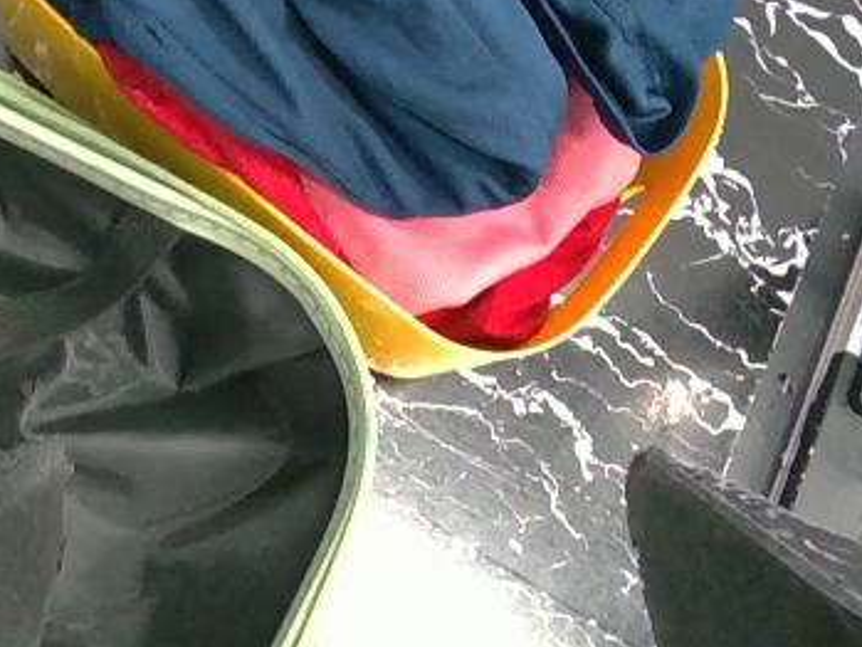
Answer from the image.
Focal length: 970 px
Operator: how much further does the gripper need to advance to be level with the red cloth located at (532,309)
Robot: Still 7 in.
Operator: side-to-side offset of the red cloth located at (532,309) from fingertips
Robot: Estimate: 3 in to the right.
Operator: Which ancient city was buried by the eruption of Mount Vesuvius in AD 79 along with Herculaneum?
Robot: Pompeii was buried by the eruption along with Herculaneum.
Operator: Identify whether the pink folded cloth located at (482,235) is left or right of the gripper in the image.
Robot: I'd say right.
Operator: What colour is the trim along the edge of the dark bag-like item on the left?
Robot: Pale green
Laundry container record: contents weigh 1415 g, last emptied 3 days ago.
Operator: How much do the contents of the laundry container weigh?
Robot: The contents of the laundry container weigh 1415 g.
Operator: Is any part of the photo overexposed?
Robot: Yes, a patch near the bottom centre is washed out to bright white.
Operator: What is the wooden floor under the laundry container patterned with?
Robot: It isn't wood; it's dark and marble-patterned with white veins
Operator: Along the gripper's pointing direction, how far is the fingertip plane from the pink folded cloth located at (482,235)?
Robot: 8 in.
